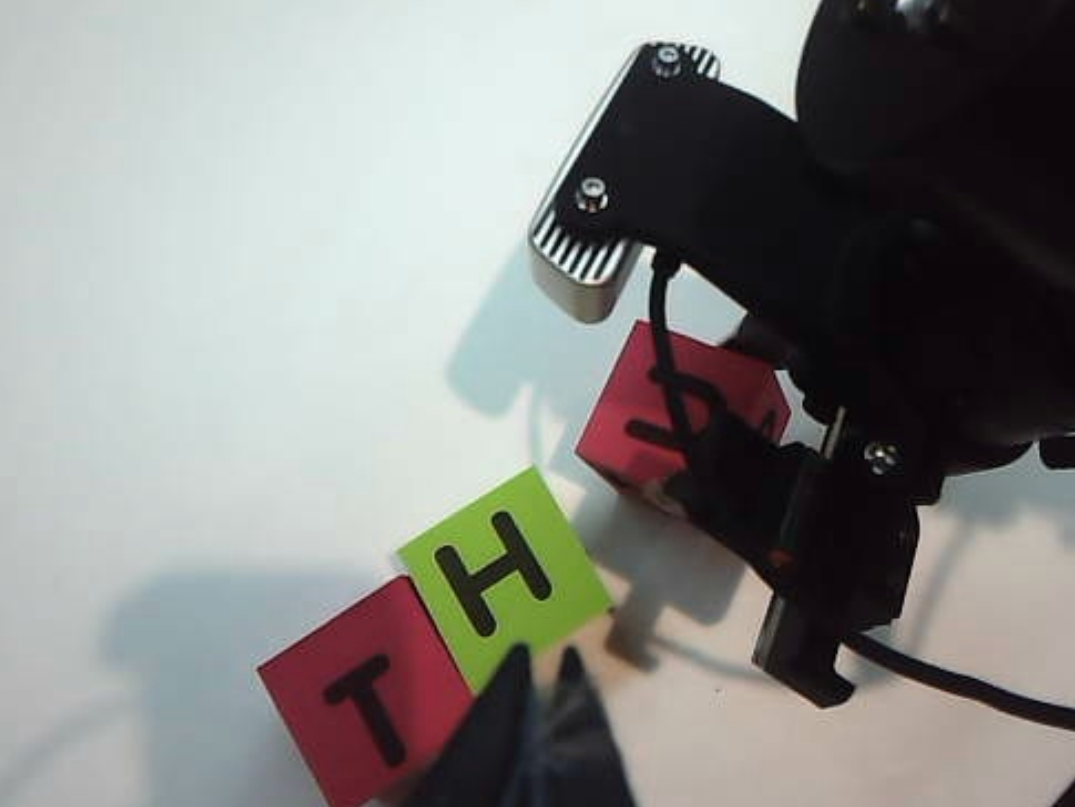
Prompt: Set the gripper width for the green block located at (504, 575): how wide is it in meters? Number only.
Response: 0.050

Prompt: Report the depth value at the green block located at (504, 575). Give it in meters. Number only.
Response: 0.319

